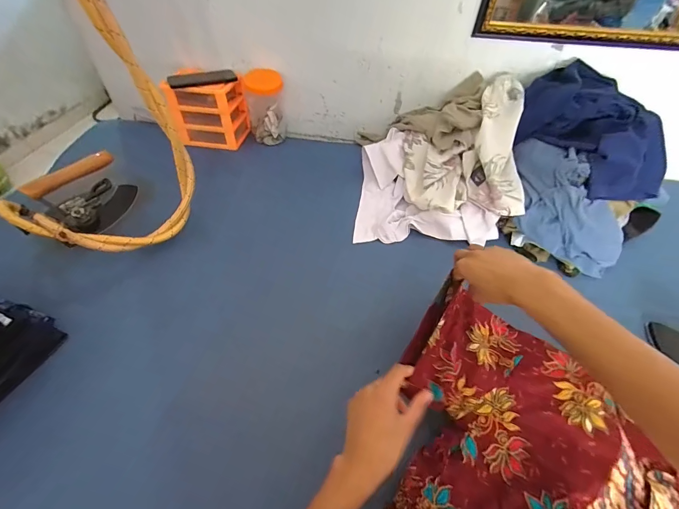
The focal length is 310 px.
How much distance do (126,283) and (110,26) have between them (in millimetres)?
411

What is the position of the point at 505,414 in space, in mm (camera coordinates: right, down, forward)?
(238, 229, 441)

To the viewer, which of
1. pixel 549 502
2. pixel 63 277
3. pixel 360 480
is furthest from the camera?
pixel 63 277

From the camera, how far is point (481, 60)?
0.82 meters

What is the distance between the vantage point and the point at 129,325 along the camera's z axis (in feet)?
1.83

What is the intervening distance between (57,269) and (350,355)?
59.6 cm

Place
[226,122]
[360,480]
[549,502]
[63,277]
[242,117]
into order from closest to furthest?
[360,480] → [549,502] → [63,277] → [226,122] → [242,117]

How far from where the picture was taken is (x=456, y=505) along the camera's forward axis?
385 millimetres

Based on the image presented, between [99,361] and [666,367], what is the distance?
0.73 metres

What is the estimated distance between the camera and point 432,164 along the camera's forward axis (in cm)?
69.2

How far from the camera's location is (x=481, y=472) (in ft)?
1.34

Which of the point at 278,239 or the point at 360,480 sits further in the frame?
the point at 278,239

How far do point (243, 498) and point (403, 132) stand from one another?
817 mm

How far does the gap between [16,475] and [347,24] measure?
103.4 centimetres

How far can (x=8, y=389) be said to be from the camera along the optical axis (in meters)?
0.46

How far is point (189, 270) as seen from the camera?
624 mm

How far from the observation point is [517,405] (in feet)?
1.47

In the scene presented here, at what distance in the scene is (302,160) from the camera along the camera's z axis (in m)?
0.99

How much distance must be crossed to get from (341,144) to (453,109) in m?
0.36

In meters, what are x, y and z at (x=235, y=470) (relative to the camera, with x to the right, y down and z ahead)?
(-0.167, 0.347, 0.496)

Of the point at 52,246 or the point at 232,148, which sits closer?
the point at 52,246

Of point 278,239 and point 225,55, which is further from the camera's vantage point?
point 225,55

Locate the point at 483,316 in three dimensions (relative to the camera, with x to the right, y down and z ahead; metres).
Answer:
(0.236, 0.102, 0.504)
